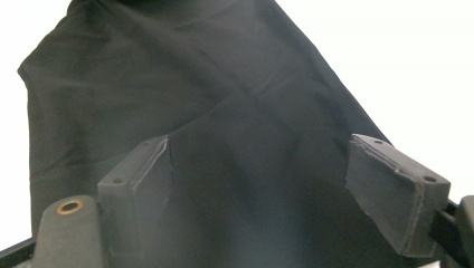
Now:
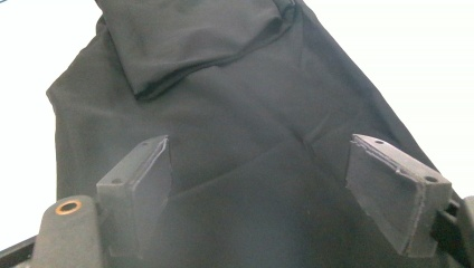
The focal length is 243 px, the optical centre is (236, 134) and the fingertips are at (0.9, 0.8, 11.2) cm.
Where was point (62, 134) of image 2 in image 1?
[34, 107]
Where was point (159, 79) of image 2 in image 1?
[126, 50]
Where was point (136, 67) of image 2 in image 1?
[109, 39]
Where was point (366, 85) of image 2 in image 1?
[305, 43]
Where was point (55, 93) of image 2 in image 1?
[27, 69]
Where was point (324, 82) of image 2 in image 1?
[271, 45]
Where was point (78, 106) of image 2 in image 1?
[49, 80]
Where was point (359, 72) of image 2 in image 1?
[300, 32]
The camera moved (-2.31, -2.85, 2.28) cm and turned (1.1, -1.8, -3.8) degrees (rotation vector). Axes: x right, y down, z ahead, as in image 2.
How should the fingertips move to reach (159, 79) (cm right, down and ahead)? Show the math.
Match in image 1: (126, 50)
Lens distortion: small
Corrected for the turn = (126, 50) rotated by (-1.1, 1.8, 3.8) degrees = (141, 50)
Disparity in y = 50 − 79 = -29 px
Pixels from centre = 50 − 134 = -84 px
Depth = (focal length × move down − pixels from centre × move ahead) ÷ disparity = (243 × (-2.85) − (-84) × 2.28) ÷ (-29) = (-692.55 − (-191.52)) ÷ (-29) = -501.03 ÷ (-29) = 17.3 cm
Right of the camera = (x − centre x) × depth ÷ focal length = (159 − 236) × 17.3 ÷ 243 = -5.5 cm
Down from the camera = (y − centre y) × depth ÷ focal length = (79 − 134) × 17.3 ÷ 243 = -3.9 cm
Offset = (right, down, depth) − fingertips = (-5.5, -3.9, 17.3) − (0.9, 0.8, 11.2) = (-6.4, -4.7, 6.1) cm
Is that point where the fingertips would close? no
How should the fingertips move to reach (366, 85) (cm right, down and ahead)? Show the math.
Match in image 1: (305, 43)
Lens distortion: small
Corrected for the turn = (305, 43) rotated by (-1.1, 1.8, 3.8) degrees = (319, 52)
Disparity in x = 319 − 366 = -47 px
Pixels from centre = 319 − 236 = 83 px
Depth = (focal length × move right − pixels from centre × move ahead) ÷ disparity = (243 × (-2.31) − 83 × 2.28) ÷ (-47) = (-561.33 − 189.24) ÷ (-47) = -750.57 ÷ (-47) = 16.0 cm
Right of the camera = (x − centre x) × depth ÷ focal length = (366 − 236) × 16.0 ÷ 243 = 8.6 cm
Down from the camera = (y − centre y) × depth ÷ focal length = (85 − 134) × 16.0 ÷ 243 = -3.2 cm
Offset = (right, down, depth) − fingertips = (8.6, -3.2, 16.0) − (0.9, 0.8, 11.2) = (7.7, -4.0, 4.8) cm
Is that point where the fingertips would close? no
